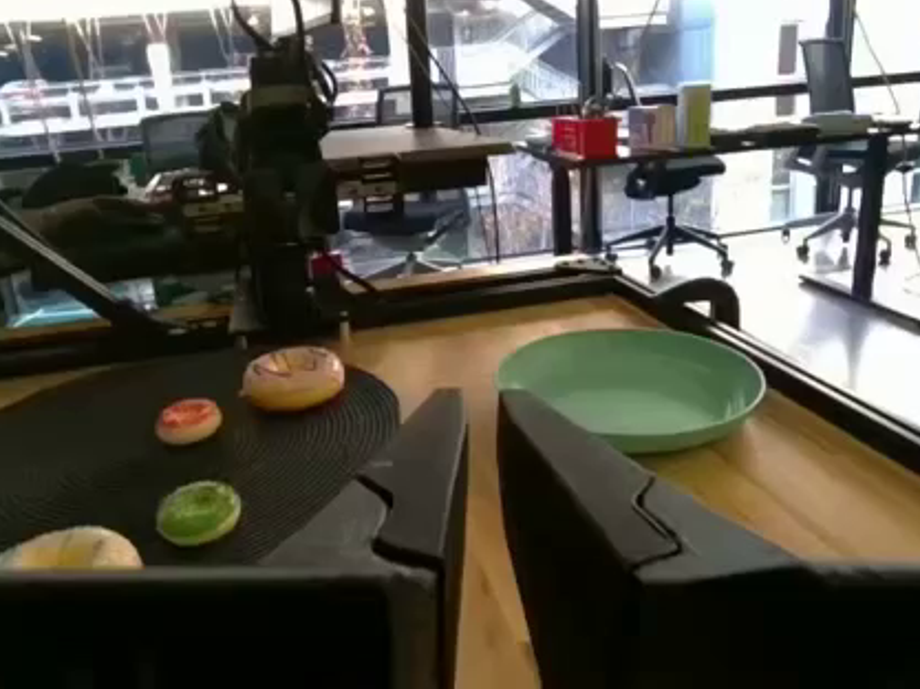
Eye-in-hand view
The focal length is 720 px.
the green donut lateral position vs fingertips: 0.143 meters left
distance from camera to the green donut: 0.418 meters
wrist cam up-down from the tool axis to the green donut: 0.212 meters down
